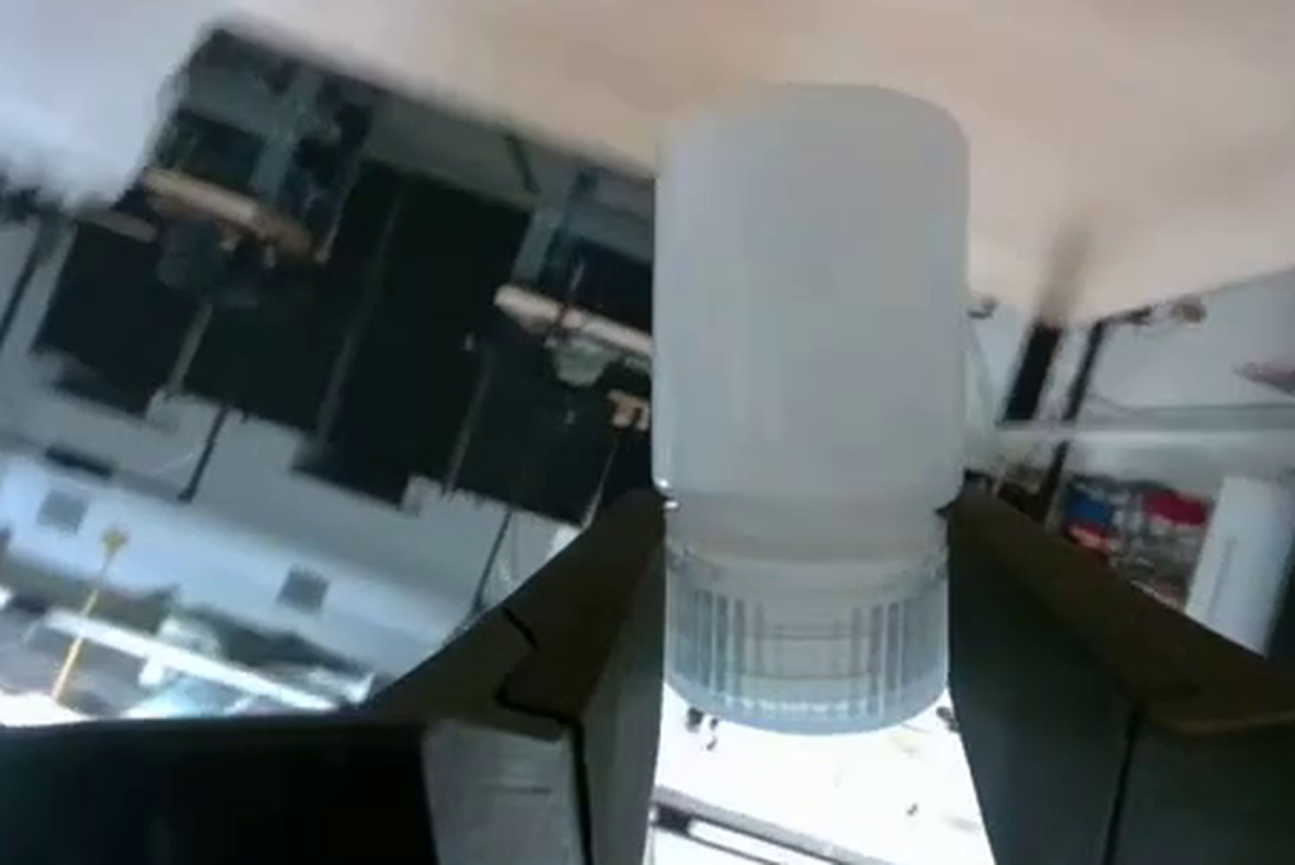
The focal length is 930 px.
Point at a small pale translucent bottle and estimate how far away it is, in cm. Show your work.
Location: (814, 337)
Edge pixels: (811, 87), (811, 734)
Span in pixels = 734 − 87 = 647 px
Actual span ≈ 7.0 cm
Depth = focal length × actual span ÷ span in pixels = 930 × 7.0 ÷ 647 = 10.1 cm
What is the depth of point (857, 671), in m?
0.098
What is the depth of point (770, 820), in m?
3.247
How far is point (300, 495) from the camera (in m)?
3.105
